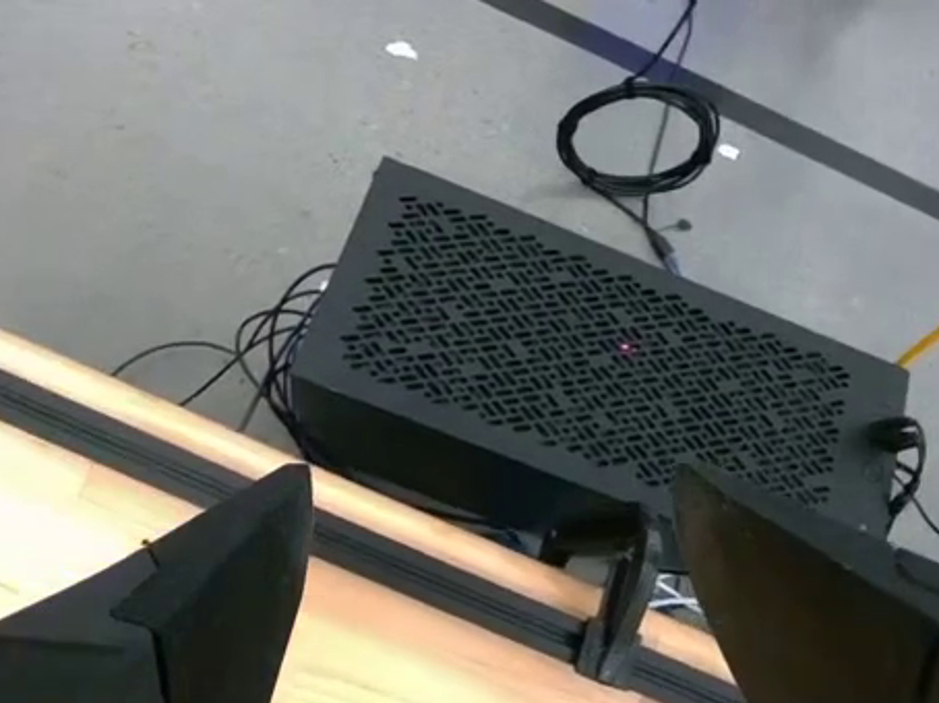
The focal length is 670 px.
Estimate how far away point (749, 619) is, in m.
0.084
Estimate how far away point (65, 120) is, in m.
1.247
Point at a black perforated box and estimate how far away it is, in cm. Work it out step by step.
Pixel: (602, 362)
Edges: (321, 296), (887, 524)
Span in pixels = √((887 - 321)² + (524 - 296)²) = 610 px
True span ≈ 60.3 cm
Depth = focal length · true span / span in pixels = 670 · 60.3 / 610 = 66.2 cm
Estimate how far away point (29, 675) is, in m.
0.043
